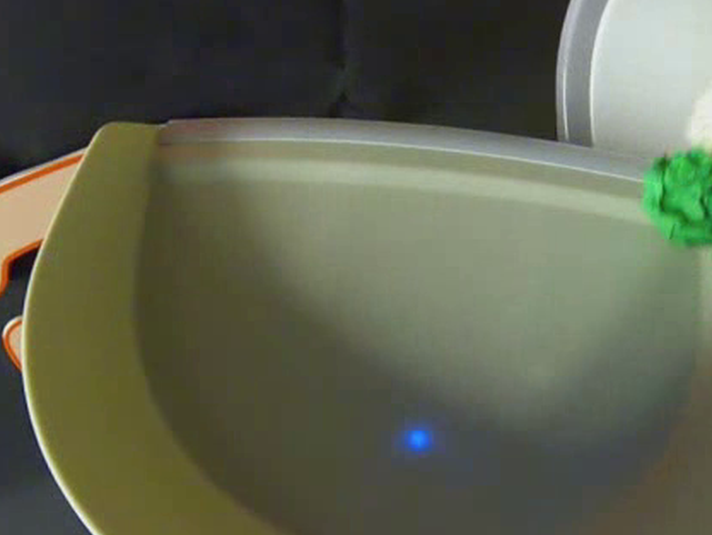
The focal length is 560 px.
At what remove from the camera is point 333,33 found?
30.3cm

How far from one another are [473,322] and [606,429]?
5.3cm

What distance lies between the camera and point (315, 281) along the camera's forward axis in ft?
0.527

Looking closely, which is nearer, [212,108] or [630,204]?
[630,204]

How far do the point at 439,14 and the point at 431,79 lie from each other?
0.053m

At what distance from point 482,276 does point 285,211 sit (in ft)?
0.204

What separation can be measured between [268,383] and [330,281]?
38mm

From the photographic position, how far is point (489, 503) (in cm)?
13.2

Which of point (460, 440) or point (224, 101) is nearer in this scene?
point (460, 440)

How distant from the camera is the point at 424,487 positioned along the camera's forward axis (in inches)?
5.43

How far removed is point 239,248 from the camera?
0.533 feet

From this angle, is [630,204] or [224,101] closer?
[630,204]

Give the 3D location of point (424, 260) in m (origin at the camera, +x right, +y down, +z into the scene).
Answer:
(0.020, -0.002, 0.158)

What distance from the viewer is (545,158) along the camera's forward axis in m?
0.156

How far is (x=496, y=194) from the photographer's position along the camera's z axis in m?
0.157

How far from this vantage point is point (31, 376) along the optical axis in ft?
0.344

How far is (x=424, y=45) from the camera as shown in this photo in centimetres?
32.8

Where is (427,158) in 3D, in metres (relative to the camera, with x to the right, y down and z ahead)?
(0.020, -0.037, 0.158)

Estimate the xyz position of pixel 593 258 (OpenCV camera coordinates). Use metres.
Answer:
(0.070, -0.005, 0.153)

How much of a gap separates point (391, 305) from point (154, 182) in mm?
88
